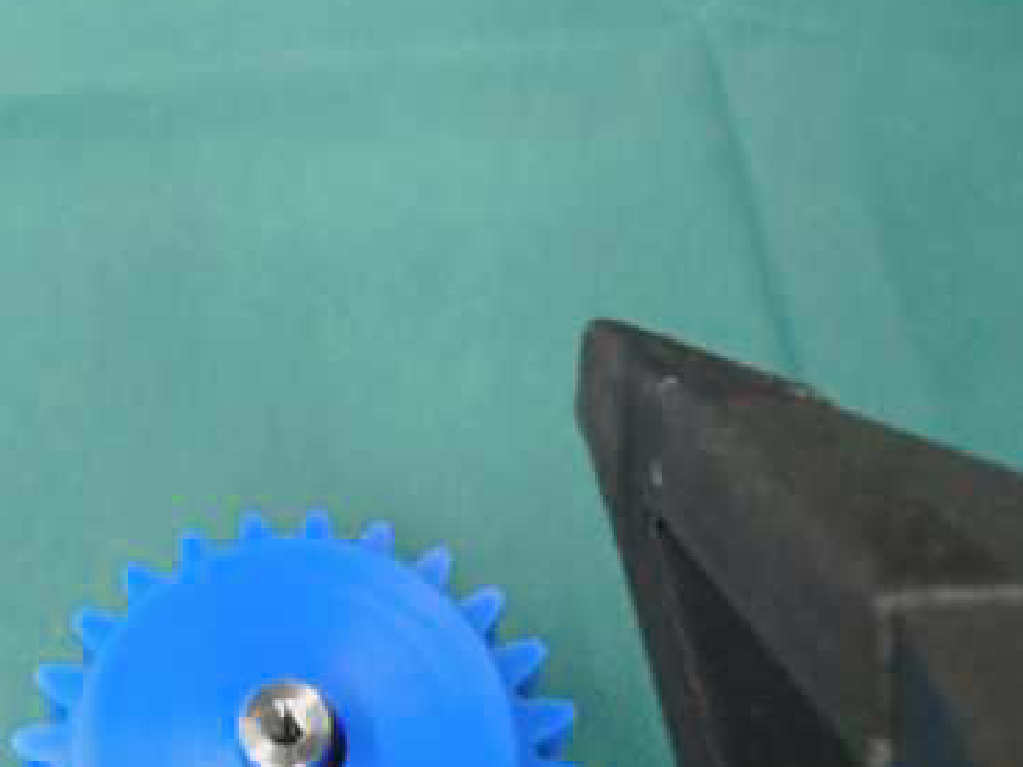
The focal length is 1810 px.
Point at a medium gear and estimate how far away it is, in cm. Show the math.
Location: (154, 746)
Endpoints: (51, 701), (565, 701)
Size in the image = 565 − 51 = 514 px
Real size ≈ 7.1 cm
Distance = focal length × real size ÷ size in the image = 1810 × 7.1 ÷ 514 = 25.0 cm
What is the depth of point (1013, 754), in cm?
7.8
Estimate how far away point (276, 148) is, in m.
0.34
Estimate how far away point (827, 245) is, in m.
0.32
